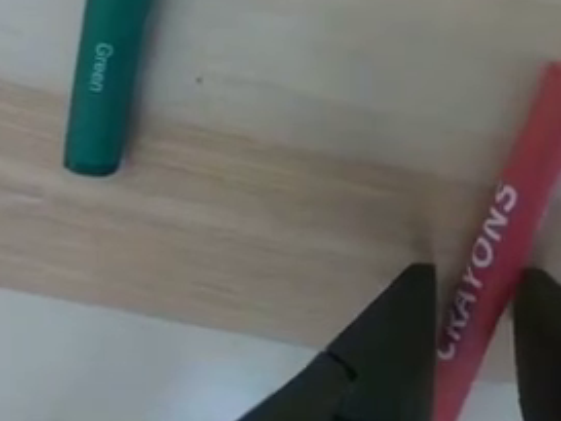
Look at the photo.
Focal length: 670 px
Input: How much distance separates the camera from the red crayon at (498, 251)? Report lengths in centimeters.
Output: 9.9cm
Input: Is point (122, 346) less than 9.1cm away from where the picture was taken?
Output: no
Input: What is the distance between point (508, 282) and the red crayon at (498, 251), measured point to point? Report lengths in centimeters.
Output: 0.6cm
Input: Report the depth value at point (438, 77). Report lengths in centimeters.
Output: 9.2cm
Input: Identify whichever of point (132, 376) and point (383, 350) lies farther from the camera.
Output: point (132, 376)
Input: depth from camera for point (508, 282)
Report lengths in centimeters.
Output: 10.1cm
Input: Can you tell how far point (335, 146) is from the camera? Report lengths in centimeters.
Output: 9.9cm
